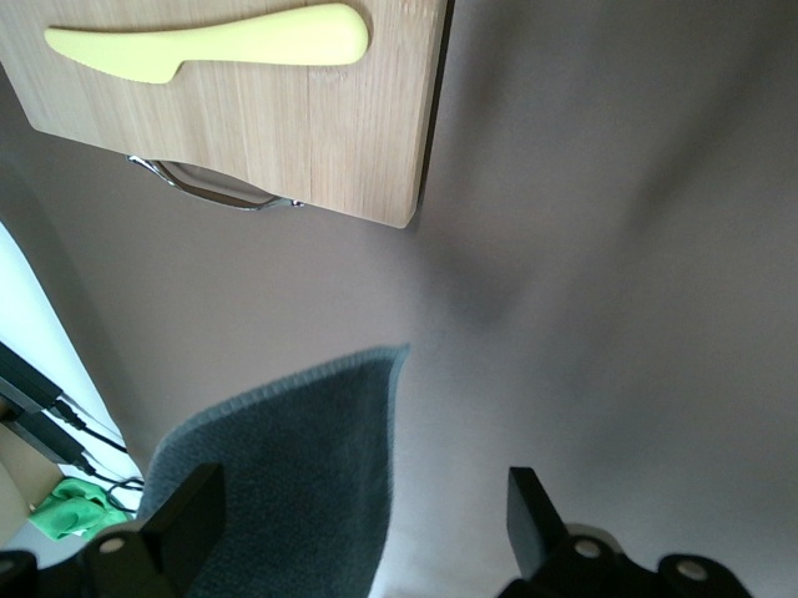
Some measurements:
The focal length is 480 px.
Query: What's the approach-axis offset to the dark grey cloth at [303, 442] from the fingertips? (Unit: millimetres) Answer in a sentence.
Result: The dark grey cloth is 15 mm ahead.
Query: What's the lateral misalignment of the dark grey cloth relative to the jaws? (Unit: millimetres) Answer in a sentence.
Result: That's 25 mm left.
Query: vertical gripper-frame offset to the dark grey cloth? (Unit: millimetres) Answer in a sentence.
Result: Move 6 mm up.
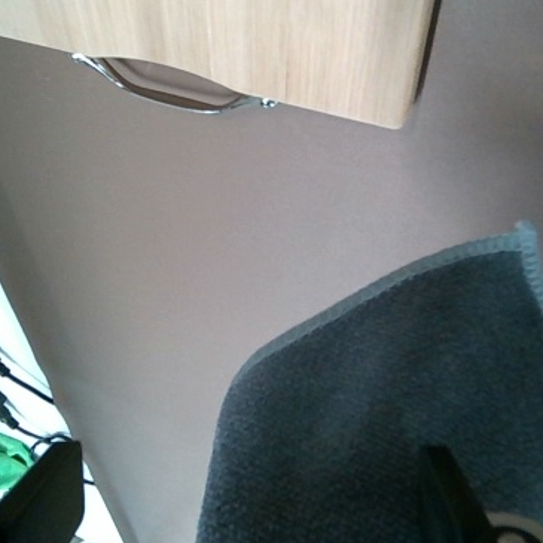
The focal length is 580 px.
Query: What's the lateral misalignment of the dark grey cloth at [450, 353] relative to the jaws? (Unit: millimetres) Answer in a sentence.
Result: That's 56 mm right.
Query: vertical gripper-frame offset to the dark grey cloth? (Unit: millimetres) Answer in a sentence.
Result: Move 29 mm up.
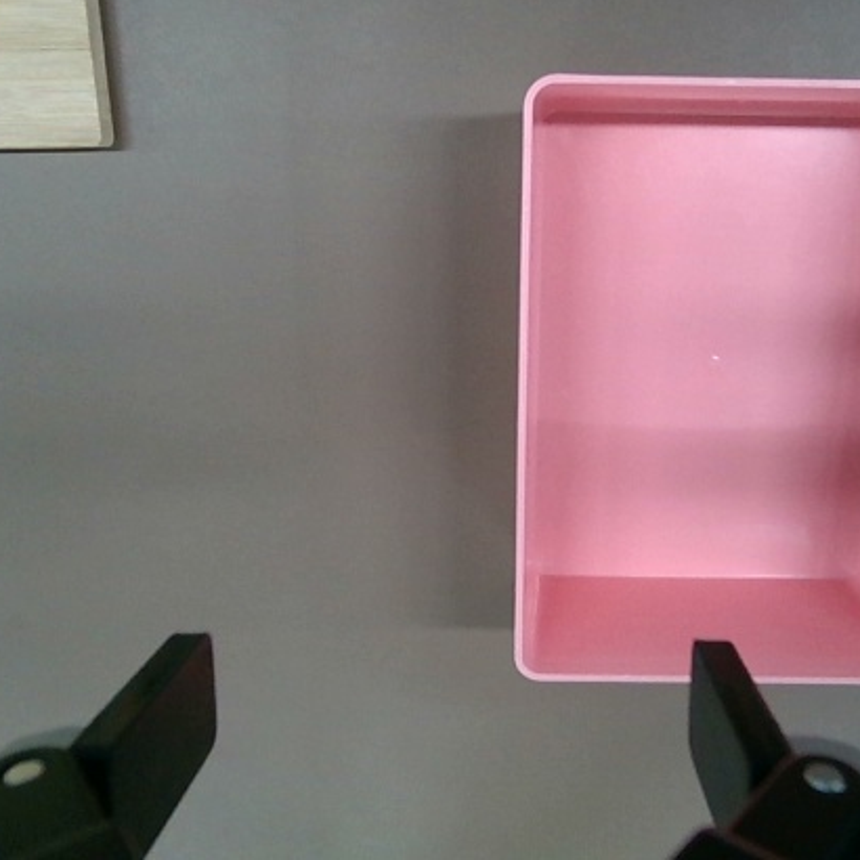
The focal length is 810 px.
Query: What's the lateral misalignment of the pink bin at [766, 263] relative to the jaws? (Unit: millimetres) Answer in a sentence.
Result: That's 168 mm right.
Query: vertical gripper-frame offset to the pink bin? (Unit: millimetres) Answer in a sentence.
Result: Move 80 mm up.
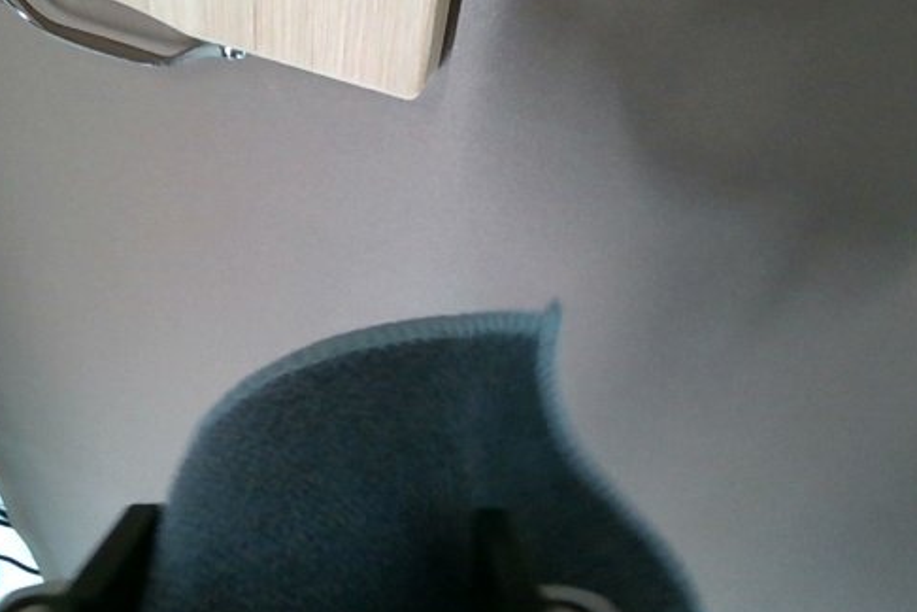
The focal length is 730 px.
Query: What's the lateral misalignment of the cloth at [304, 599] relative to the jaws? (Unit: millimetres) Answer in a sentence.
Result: That's 1 mm left.
